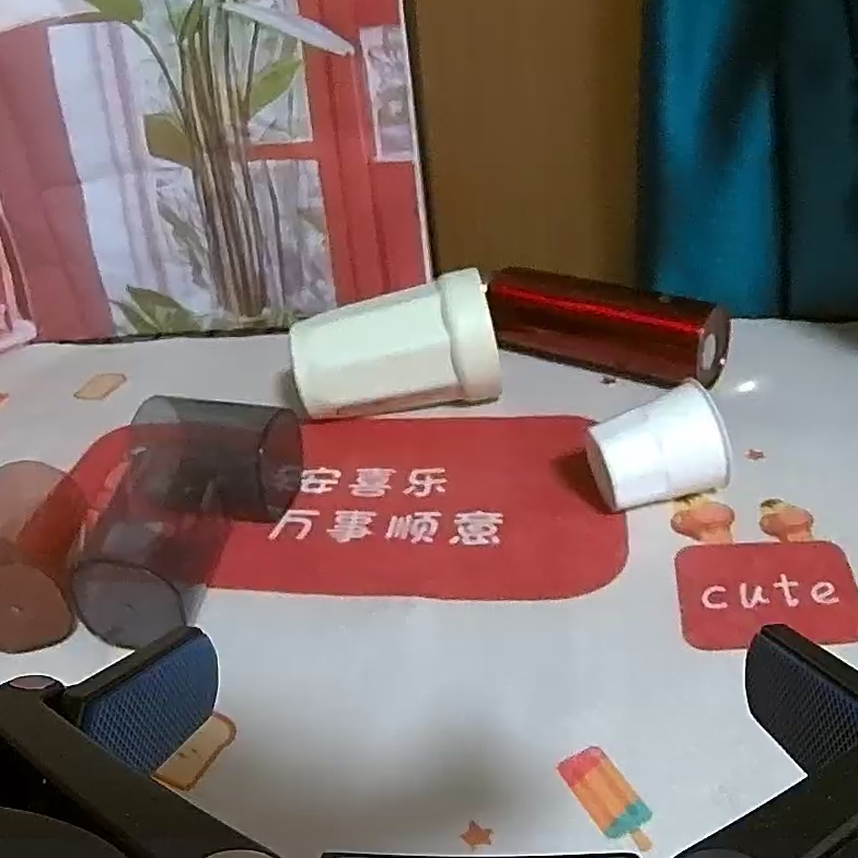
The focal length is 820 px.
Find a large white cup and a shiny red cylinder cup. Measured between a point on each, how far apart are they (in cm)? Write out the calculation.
Large white cup: at (394, 348), depth ≈ 51.4 cm
Shiny red cylinder cup: at (607, 321), depth ≈ 55.8 cm
Offset in the image plane ≈ 14.4 cm
Depth offset = 55.8 − 51.4 = 4.4 cm
Straight-line distance = √(offset in the image plane² + depth offset²) = √(14.4² + 4.4²) = 15.1 cm
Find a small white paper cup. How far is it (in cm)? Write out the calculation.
Pixel: (662, 447)
Edges: (647, 403), (671, 501)
Size in pixels = √((671 − 647)² + (501 − 403)²) = 101 px
Physical size ≈ 5.4 cm
Distance = focal length × physical size / size in pixels = 820 × 5.4 / 101 = 43.8 cm
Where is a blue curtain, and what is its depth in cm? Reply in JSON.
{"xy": [848, 3], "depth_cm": 44.4}
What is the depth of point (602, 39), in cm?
59.7
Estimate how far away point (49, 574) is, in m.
0.36
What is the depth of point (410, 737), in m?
0.33
